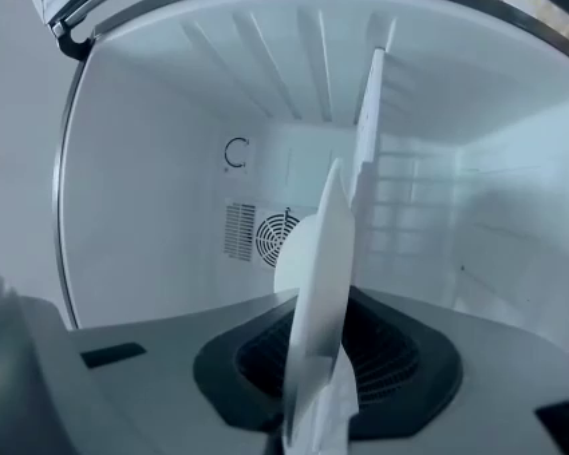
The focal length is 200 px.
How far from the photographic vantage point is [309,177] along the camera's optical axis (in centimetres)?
27.4

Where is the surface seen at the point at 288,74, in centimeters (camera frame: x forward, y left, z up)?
(13.7, 0.2, 12.4)

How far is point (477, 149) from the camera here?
17.0 centimetres

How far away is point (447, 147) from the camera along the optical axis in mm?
208

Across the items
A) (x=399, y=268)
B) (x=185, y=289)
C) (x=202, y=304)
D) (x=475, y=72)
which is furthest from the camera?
(x=202, y=304)

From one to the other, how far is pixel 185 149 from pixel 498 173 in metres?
0.384

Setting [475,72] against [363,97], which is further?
[363,97]

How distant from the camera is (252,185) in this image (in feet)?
0.984

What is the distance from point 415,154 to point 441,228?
0.112 meters

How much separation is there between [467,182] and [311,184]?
219 mm

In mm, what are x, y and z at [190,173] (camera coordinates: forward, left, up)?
(273, 133, 71)

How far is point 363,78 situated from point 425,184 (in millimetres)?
184

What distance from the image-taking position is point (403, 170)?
23.6cm

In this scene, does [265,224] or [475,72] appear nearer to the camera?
[475,72]

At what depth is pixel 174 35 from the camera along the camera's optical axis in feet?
0.327

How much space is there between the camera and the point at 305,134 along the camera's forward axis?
262 mm

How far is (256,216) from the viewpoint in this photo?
30.6 centimetres
